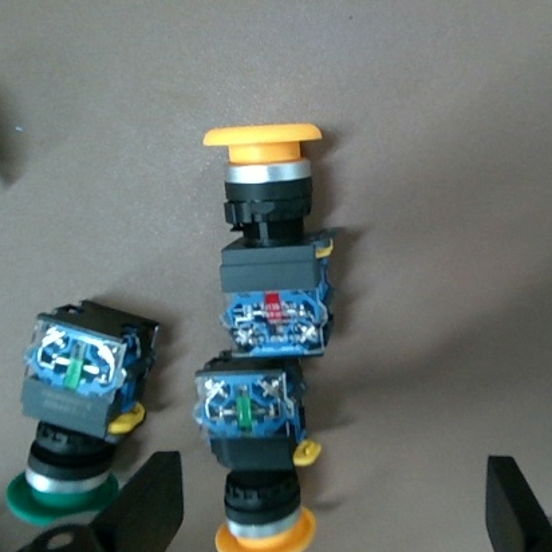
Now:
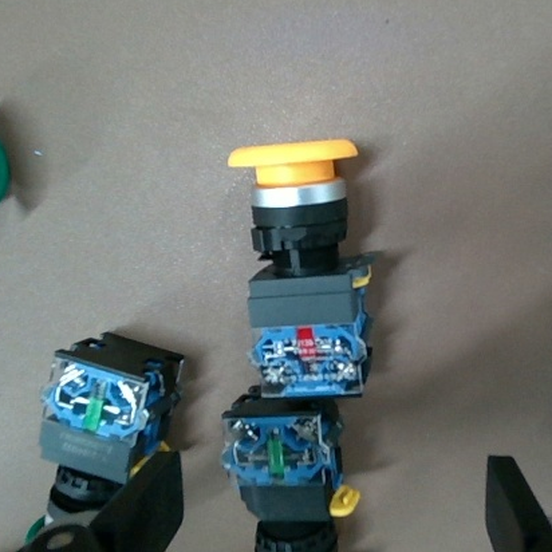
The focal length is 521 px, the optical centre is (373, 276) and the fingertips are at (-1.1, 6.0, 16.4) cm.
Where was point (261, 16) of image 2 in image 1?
[235, 8]
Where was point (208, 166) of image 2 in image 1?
[183, 146]
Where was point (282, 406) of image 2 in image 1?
[250, 366]
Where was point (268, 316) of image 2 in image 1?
[238, 283]
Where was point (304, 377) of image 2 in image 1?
[271, 338]
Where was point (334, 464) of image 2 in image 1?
[298, 419]
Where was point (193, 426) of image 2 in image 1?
[167, 389]
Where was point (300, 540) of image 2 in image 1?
[266, 488]
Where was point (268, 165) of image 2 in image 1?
[240, 145]
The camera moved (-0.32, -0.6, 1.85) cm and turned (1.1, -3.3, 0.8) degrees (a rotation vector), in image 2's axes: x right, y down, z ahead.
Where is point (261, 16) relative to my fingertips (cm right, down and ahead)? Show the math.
In image 1: (235, 8)
Lens distortion: small, but there's too little parallax to triangulate reliably
Depth ≈ 17.0 cm
Right of the camera = (x − centre x) × depth ÷ focal length = (261 − 373) × 17.0 ÷ 521 = -3.7 cm
Down from the camera = (y − centre y) × depth ÷ focal length = (16 − 276) × 17.0 ÷ 521 = -8.5 cm
From the fingertips = (right, down, depth) − fingertips = (-3.7, -8.5, 17.0) − (-1.1, 6.0, 16.4) = (-2.6, -14.5, 0.6) cm
Is that point where the fingertips would close? no
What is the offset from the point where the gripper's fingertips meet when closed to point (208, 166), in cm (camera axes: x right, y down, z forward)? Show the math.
In image 1: (183, 146)
Lens distortion: small
With the camera's turn undone = (183, 146) rotated by (-1.1, 3.3, -0.8) degrees = (215, 161)
Parallax in x = 215 − 208 = 7 px, too small to triangulate
Depth ≈ 18.1 cm
Right of the camera = (x − centre x) × depth ÷ focal length = (208 − 373) × 18.1 ÷ 521 = -5.7 cm
Down from the camera = (y − centre y) × depth ÷ focal length = (166 − 276) × 18.1 ÷ 521 = -3.8 cm
From the fingertips = (right, down, depth) − fingertips = (-5.7, -3.8, 18.1) − (-1.1, 6.0, 16.4) = (-4.6, -9.8, 1.7) cm
Is that point where the fingertips would close? no
